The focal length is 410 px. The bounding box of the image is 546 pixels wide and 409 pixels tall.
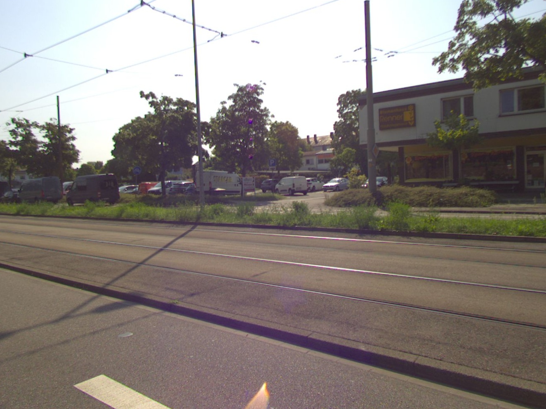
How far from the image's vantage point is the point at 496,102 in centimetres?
2441

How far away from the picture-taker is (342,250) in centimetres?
866

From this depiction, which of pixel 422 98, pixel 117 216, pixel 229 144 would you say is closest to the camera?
pixel 117 216

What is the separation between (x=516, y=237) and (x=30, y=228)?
16501 millimetres

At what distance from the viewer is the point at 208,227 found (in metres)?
13.6

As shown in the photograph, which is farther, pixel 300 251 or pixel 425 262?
pixel 300 251

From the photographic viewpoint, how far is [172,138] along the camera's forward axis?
3124cm

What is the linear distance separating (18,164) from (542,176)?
48586 millimetres

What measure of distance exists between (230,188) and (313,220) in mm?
28178

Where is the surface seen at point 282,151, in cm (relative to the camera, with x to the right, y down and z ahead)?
(118, -666, 5294)

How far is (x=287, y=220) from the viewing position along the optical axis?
1275cm

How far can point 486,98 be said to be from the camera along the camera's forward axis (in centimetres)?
2466

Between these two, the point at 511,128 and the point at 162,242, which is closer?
the point at 162,242

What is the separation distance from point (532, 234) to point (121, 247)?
9.21m

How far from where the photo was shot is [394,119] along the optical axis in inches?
1086

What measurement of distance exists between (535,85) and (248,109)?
20.5 meters

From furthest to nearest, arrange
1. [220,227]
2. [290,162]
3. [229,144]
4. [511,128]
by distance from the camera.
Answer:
1. [290,162]
2. [229,144]
3. [511,128]
4. [220,227]

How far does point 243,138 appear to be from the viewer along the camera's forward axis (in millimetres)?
34513

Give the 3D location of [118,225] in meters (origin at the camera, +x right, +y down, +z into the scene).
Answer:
(-6.14, 0.79, 16.00)

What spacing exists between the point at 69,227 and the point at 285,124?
42193mm

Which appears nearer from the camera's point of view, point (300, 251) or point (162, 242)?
point (300, 251)

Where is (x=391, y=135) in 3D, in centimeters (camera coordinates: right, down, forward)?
(789, -448, 2796)

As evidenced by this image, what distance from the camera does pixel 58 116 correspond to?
1640 inches
